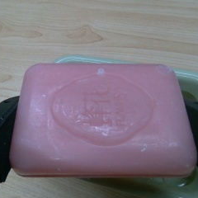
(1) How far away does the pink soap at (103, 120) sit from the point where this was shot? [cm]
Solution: About 7.2 cm.
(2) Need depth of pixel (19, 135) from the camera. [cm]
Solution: About 6.9 cm.
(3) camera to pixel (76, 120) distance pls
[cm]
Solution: About 7.1 cm.
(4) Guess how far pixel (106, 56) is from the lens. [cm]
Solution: About 17.7 cm.
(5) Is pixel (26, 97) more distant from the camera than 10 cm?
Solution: Nope.
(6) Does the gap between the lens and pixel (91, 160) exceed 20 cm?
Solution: Nope.
